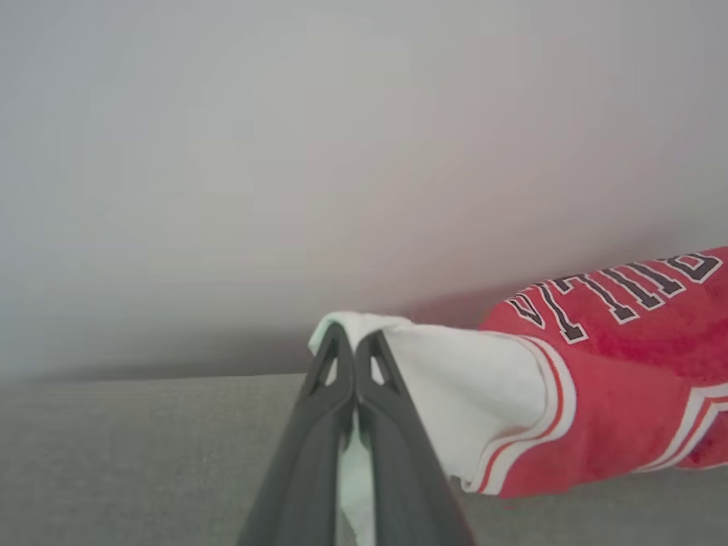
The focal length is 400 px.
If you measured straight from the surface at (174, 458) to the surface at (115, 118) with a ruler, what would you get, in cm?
approx 19.8 centimeters
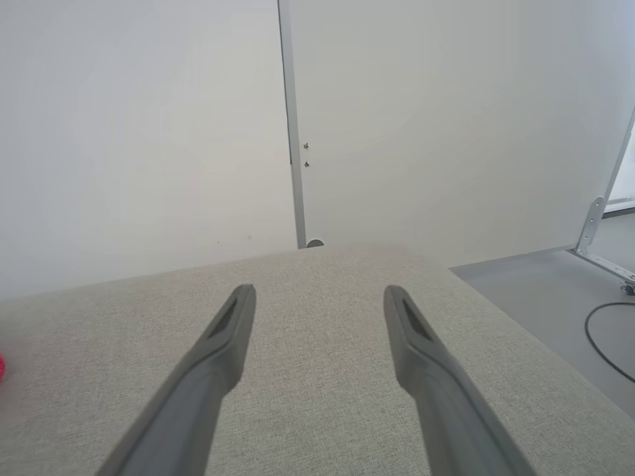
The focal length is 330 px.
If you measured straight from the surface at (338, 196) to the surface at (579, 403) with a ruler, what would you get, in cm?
approx 53.8 centimeters
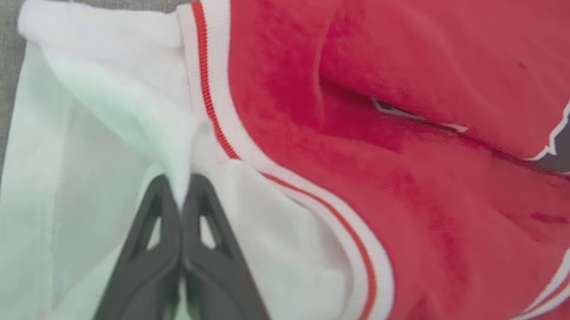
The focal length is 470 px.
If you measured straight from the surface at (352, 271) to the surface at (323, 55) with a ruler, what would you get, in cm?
approx 7.1 centimeters
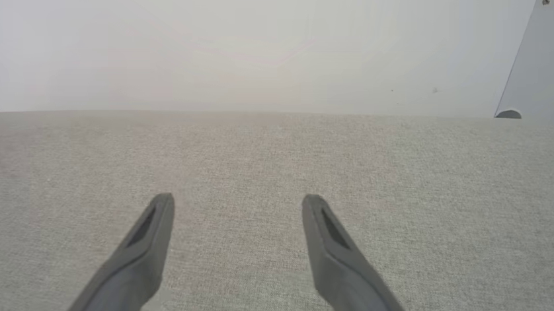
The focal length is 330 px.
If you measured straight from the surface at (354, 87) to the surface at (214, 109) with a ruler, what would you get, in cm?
approx 24.9 centimeters
